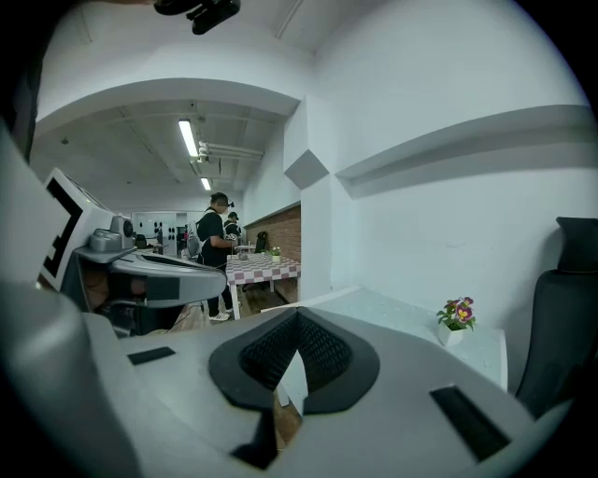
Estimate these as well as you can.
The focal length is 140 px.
| the surface at (322, 294) z-depth | 93 cm |
| the surface at (328, 222)/the surface at (213, 245) farther from lens | the surface at (213, 245) |
| the surface at (383, 230) range from camera | 72 cm |
| the surface at (328, 222) to the surface at (284, 187) straight line | 104 cm |
| nearest to cam (the surface at (375, 277)|the surface at (284, 187)) | the surface at (375, 277) |
| real distance the surface at (383, 230) to the surface at (322, 294) | 58 cm |
